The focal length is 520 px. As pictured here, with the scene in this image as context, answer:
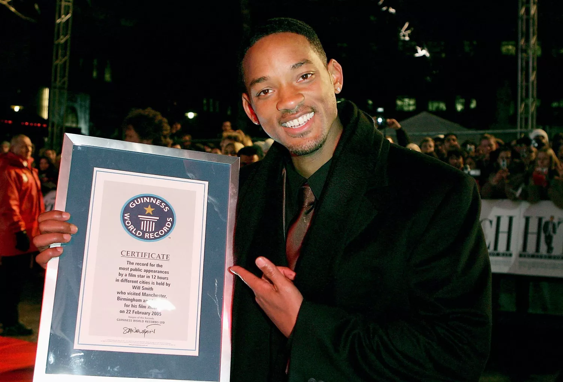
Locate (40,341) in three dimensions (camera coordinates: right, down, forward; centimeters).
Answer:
(-75, 47, 162)

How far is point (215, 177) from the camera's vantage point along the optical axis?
6.35 ft

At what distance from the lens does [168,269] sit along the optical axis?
1791 millimetres

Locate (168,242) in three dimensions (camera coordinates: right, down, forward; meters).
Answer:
(-0.40, 0.18, 1.82)

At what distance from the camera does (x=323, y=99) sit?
2.14 metres

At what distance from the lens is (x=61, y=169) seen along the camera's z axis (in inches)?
68.6

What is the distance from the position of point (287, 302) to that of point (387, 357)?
1.17ft

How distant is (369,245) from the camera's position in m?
1.78

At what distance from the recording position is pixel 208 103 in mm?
41281

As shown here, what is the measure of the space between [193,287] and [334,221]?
55 centimetres

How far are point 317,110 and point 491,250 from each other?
5381 mm

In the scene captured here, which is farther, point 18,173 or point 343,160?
point 18,173

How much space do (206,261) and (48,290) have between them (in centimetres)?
52

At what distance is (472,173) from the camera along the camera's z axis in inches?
313

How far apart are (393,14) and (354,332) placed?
775 inches

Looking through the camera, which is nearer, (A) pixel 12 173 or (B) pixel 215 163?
(B) pixel 215 163

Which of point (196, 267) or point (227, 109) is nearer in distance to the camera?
point (196, 267)

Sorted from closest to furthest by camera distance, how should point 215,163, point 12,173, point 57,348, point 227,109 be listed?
1. point 57,348
2. point 215,163
3. point 12,173
4. point 227,109

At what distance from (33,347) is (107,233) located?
2.88ft

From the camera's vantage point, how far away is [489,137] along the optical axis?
348 inches

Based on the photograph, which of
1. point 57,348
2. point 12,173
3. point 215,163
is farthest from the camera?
point 12,173

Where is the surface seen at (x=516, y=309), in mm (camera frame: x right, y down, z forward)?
(3026, 1526, 6664)

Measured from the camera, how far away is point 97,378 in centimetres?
166
